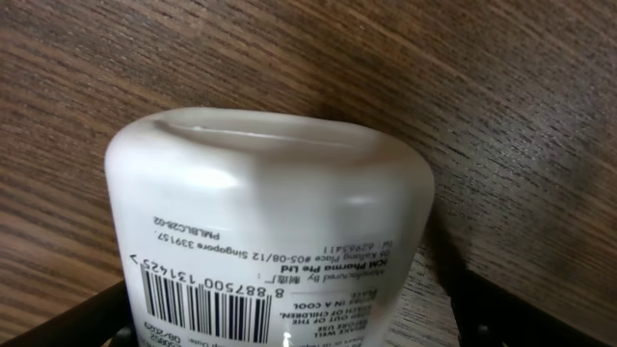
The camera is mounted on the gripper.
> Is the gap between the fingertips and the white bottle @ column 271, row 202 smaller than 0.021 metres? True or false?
false
